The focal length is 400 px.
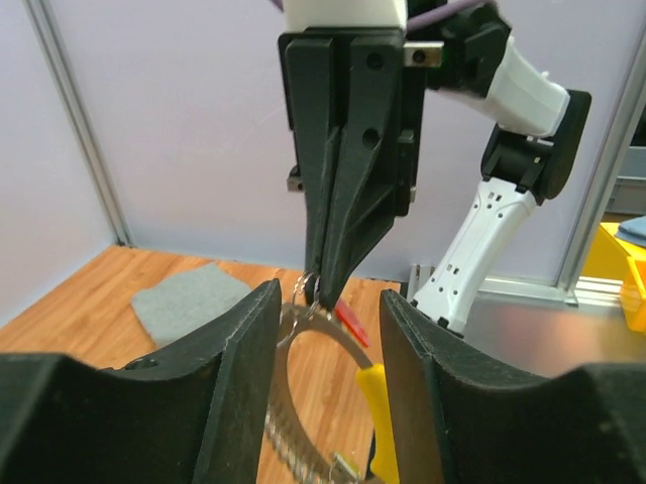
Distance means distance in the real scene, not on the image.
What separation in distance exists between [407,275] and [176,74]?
2.040ft

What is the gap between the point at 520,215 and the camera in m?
0.48

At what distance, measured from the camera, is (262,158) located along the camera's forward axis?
801mm

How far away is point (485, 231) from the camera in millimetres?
484

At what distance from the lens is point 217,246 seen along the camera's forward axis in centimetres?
95.0

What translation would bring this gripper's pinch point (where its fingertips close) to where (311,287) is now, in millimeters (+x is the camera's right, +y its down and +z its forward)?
(-7, 1, 29)

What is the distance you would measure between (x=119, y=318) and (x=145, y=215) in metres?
0.31

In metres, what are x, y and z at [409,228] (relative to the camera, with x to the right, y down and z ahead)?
(0.164, -0.035, 0.808)

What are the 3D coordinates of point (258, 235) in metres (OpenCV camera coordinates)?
(-0.161, -0.023, 0.903)

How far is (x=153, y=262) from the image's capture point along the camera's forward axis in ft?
2.92

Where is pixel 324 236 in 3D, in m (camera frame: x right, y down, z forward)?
(-0.002, -0.004, 0.184)

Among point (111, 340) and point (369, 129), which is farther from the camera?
point (111, 340)

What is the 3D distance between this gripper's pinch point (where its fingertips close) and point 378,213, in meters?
0.09

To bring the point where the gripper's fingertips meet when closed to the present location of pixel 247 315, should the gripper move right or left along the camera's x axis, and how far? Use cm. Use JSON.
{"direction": "left", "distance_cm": 2.2}

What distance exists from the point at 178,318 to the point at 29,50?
0.58m

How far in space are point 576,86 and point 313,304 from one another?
0.63 metres

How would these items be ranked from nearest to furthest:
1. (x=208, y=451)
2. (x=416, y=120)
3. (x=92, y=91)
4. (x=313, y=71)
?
(x=208, y=451) → (x=313, y=71) → (x=416, y=120) → (x=92, y=91)

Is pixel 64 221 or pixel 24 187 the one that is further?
pixel 64 221

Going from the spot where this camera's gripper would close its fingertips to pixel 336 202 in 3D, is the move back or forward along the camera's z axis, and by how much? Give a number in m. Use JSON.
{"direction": "forward", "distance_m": 0.032}

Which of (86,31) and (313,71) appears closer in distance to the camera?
(313,71)

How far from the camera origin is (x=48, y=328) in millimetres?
721

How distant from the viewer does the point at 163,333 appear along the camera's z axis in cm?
66.7

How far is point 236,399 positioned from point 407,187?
16.1 centimetres

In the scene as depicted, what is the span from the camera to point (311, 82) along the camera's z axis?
18.1 cm

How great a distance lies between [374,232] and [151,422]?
17.8cm

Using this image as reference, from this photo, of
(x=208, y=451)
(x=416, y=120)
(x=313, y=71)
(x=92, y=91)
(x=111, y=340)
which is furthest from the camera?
(x=92, y=91)

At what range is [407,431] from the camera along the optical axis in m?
0.10
